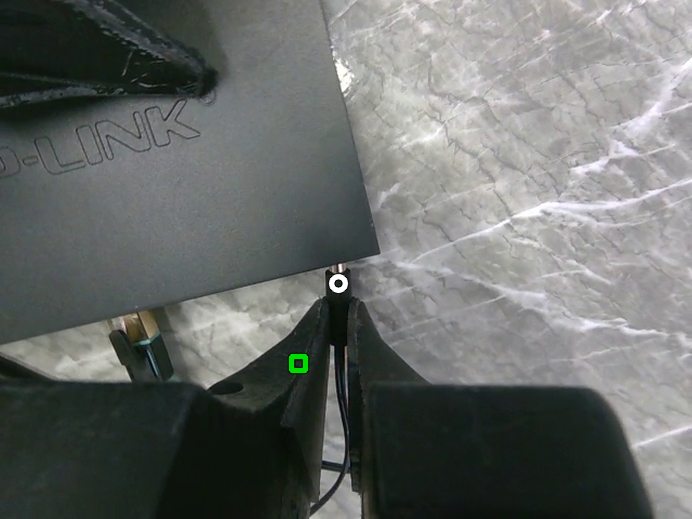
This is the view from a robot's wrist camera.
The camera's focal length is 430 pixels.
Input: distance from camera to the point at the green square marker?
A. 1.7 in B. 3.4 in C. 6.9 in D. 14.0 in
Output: B
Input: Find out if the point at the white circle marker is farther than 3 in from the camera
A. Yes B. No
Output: A
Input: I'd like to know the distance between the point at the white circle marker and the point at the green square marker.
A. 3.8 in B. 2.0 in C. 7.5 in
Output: B
